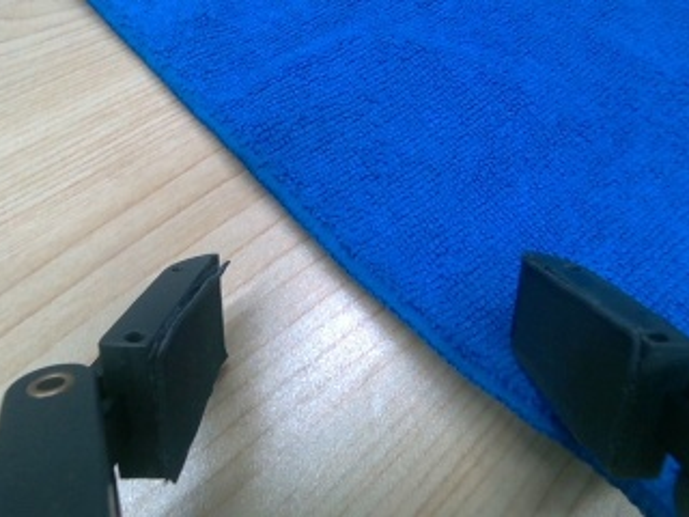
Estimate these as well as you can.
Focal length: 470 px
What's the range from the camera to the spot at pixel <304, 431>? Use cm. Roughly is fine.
10 centimeters.
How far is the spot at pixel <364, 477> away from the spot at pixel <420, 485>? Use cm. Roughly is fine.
1 centimeter.
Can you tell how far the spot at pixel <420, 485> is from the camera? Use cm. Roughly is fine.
10 centimeters.
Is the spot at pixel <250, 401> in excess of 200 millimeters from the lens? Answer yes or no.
No.
